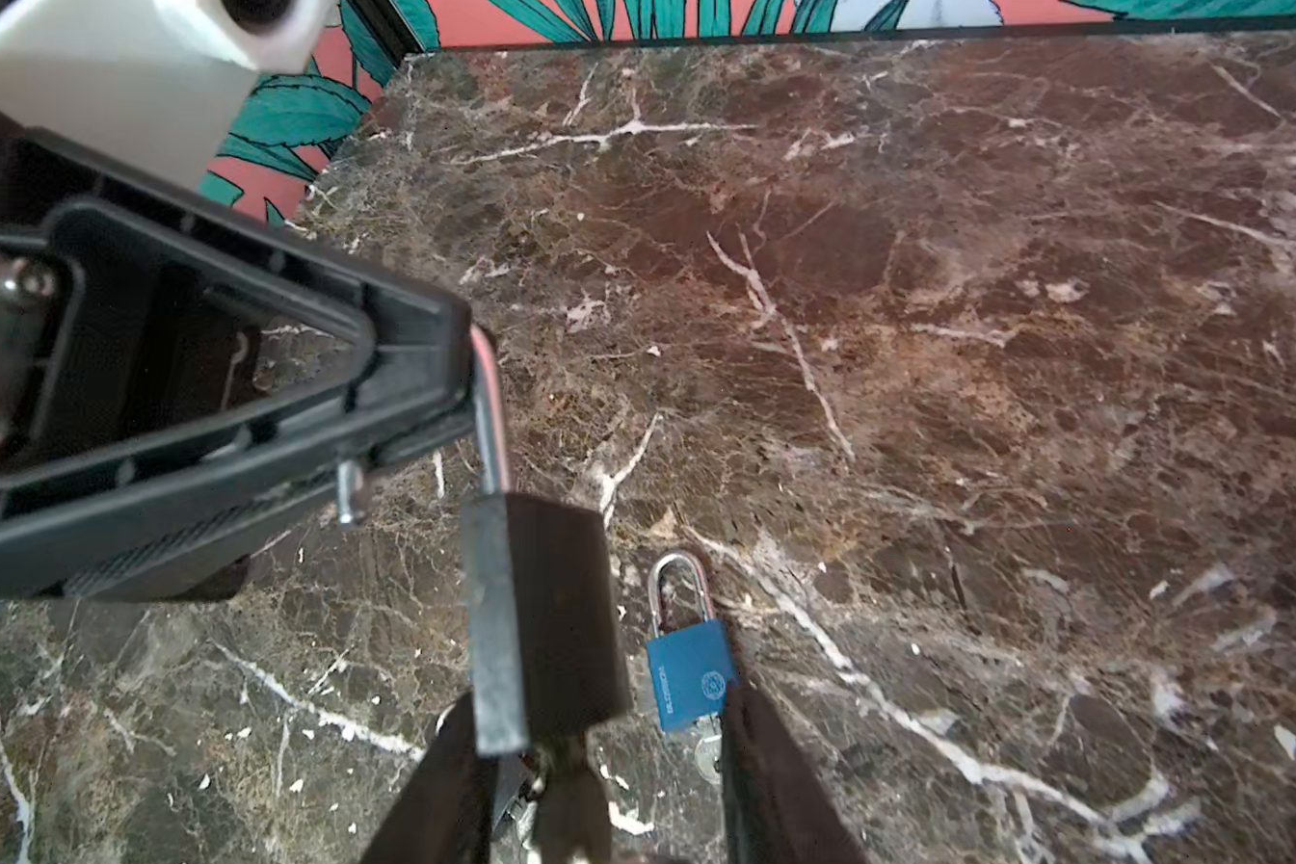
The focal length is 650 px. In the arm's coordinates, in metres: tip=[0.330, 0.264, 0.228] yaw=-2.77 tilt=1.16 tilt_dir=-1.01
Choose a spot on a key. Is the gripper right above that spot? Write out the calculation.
Key: pixel (567, 834)
Spot straight below the gripper: (596, 722)
Gap right in the image: about -0.002 m
Gap up in the image: about -0.012 m
Image right, in the arm's axes = (cos(yaw), sin(yaw)) = (cos(-2.77), sin(-2.77)) = (-0.932, -0.363)
Image up, in the arm's axes = (-sin(yaw), cos(yaw)) = (0.363, -0.932)
Move = gap right * image right + gap up * image up = -0.002 * (-0.932, -0.363) + (-0.012) * (0.363, -0.932) = (-0.002, 0.012) m
New position = tip + move = (0.330, 0.264) + (-0.002, 0.012) = (0.328, 0.276) m
Distance to move = sqrt((-0.002)^2 + 0.012^2) = 0.012 m
Lined up (within 0.02 m)? 0.012 < 0.02, so yes
